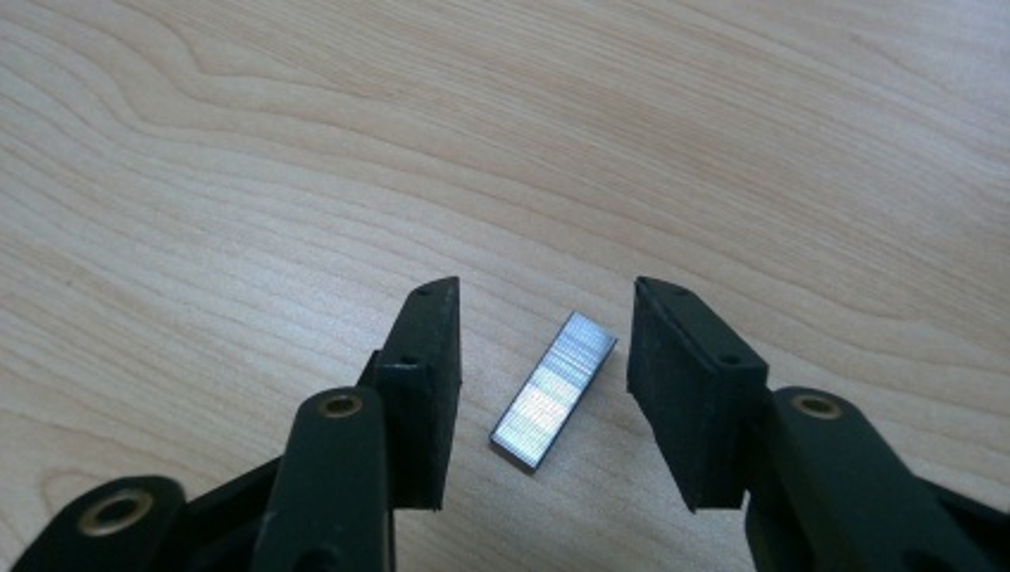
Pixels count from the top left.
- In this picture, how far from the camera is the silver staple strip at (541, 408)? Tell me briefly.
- The silver staple strip at (541, 408) sits 11.3 centimeters from the camera.
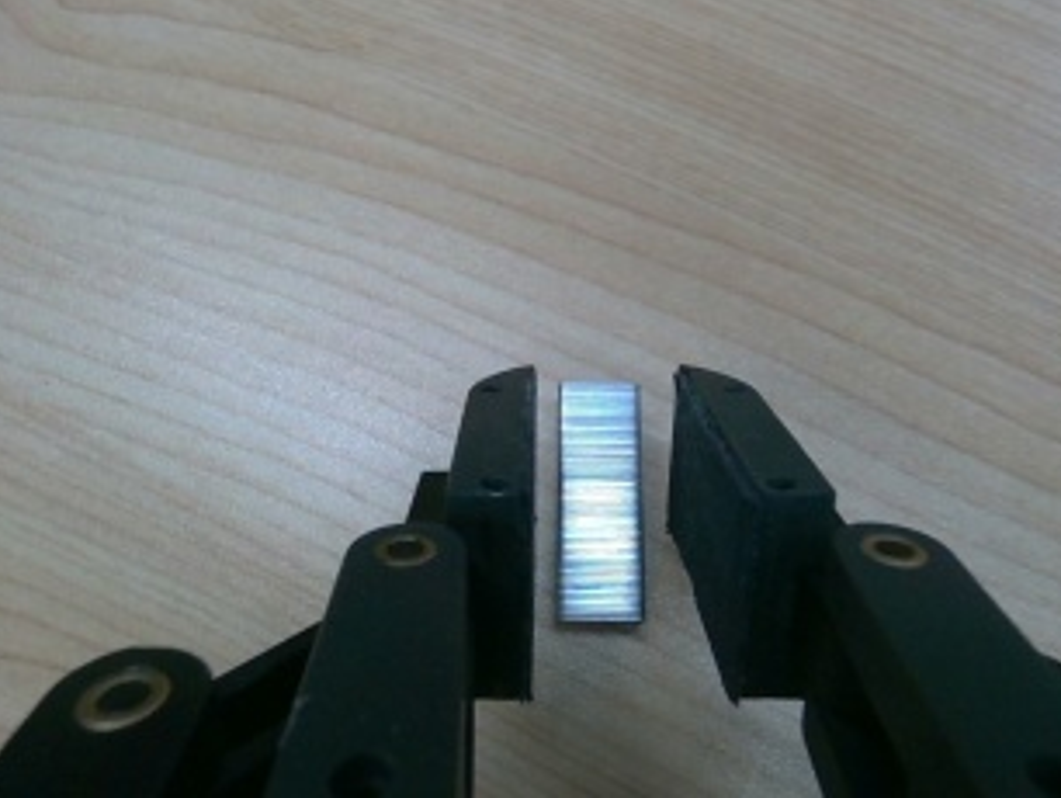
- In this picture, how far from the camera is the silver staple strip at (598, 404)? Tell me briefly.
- The silver staple strip at (598, 404) sits 9.9 centimeters from the camera.
